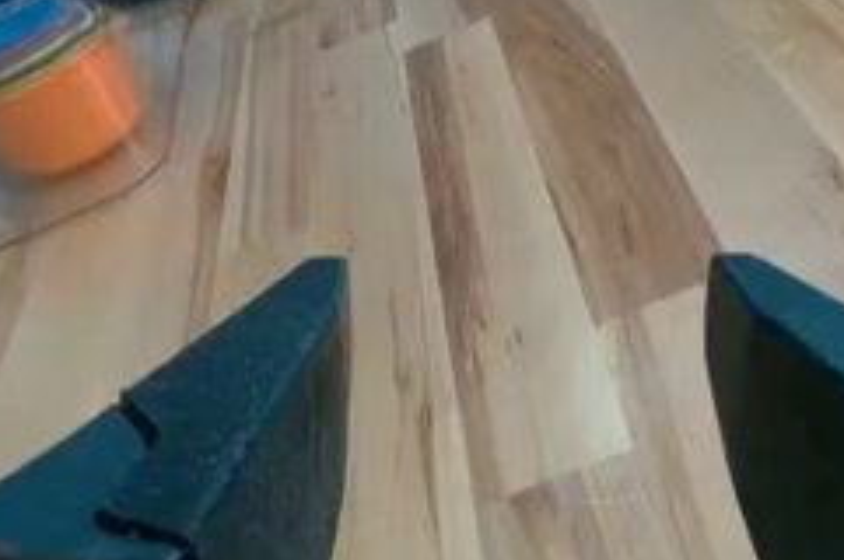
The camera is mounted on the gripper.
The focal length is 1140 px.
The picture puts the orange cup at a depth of 51.8 cm.
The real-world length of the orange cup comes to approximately 7.1 cm.
